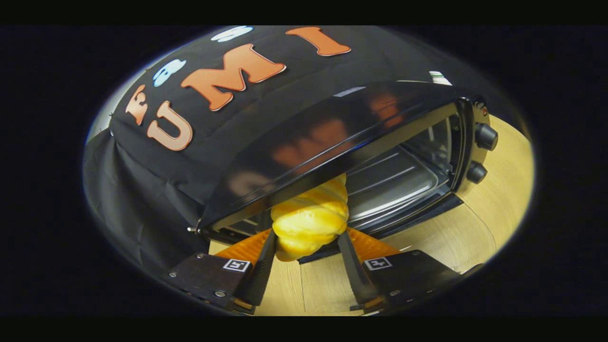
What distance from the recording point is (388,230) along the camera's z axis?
18.1cm

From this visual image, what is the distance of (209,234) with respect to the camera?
6.19 inches

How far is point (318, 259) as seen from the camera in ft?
0.72

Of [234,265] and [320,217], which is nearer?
[234,265]

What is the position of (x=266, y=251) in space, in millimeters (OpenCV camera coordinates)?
(-31, 65, 102)

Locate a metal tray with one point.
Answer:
[394, 177]

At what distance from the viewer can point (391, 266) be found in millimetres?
66

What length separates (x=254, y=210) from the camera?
11.8cm

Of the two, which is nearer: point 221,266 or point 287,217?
point 221,266

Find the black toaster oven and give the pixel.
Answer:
(304, 142)

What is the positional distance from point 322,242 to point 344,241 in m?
0.02

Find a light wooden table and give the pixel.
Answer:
(494, 204)

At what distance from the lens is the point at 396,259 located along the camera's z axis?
2.77 inches

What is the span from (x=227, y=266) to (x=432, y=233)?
0.23 metres

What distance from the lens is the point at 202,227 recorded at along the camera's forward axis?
0.483 ft

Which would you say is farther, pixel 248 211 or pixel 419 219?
pixel 419 219

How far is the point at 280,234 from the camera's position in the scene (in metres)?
0.13

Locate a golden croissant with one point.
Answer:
(309, 220)

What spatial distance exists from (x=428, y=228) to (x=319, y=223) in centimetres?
17.0

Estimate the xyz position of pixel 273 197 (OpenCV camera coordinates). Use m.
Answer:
(-0.024, 0.017, 0.109)

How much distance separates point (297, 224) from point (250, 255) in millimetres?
48
